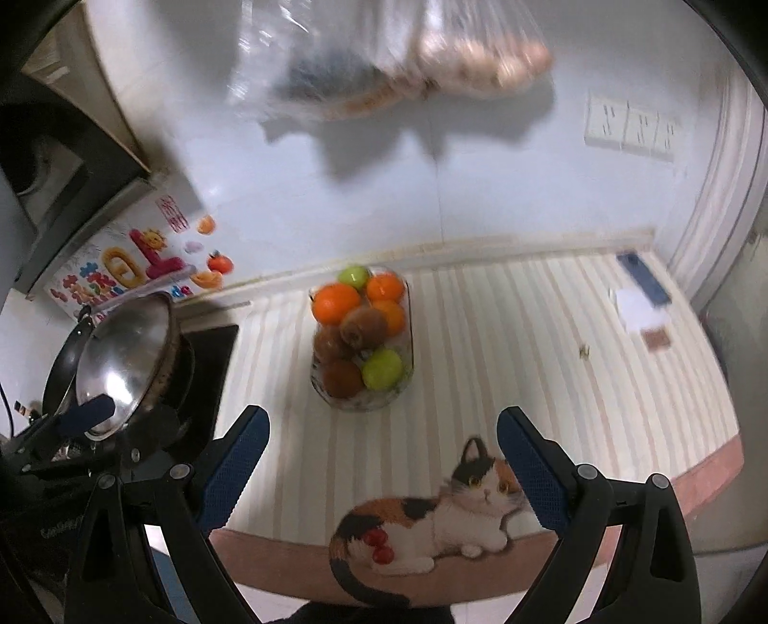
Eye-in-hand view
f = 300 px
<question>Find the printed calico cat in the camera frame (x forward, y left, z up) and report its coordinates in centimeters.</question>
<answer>(31.1, -6.4, -25.0)</answer>
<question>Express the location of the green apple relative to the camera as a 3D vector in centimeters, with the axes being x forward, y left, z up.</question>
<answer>(39.8, 0.0, -5.8)</answer>
